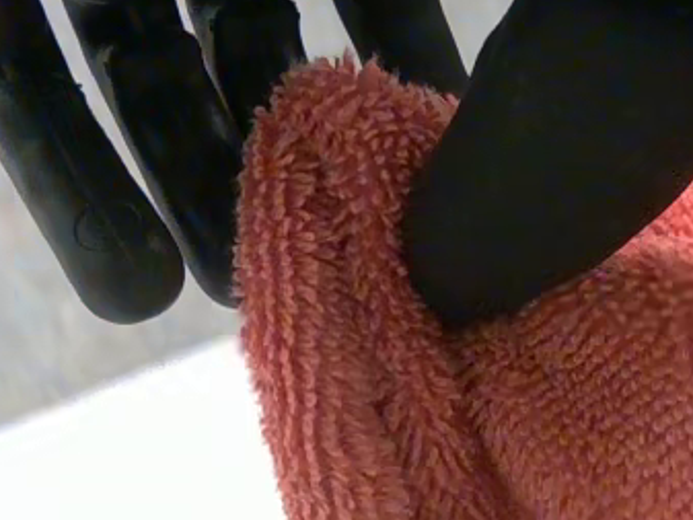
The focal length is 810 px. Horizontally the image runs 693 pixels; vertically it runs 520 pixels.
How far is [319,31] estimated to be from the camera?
628mm

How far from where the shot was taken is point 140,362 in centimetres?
63.1

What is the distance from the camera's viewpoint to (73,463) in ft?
1.692

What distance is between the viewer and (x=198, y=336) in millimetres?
639

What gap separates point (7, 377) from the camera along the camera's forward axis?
23.97 inches

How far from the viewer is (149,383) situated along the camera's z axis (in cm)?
61.5

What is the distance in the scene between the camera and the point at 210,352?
2.071 ft

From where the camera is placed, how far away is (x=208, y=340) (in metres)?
0.641
